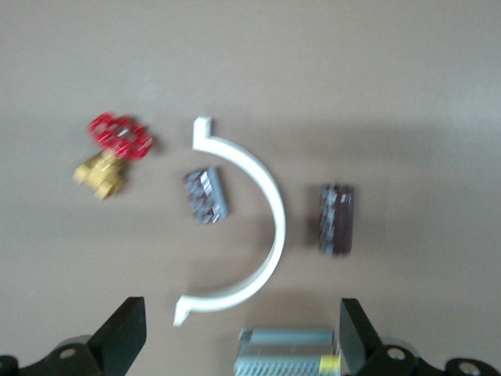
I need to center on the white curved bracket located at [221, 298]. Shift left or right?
left
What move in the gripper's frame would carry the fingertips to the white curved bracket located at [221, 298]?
1.2 in to the left, then 2.2 in down, then 5.9 in forward
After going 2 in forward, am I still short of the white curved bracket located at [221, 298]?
Yep
